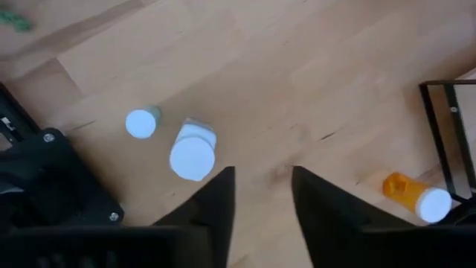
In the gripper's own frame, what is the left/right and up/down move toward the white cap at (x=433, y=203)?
right 23.0 cm; down 12.4 cm
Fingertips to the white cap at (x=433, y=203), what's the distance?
30.3 cm
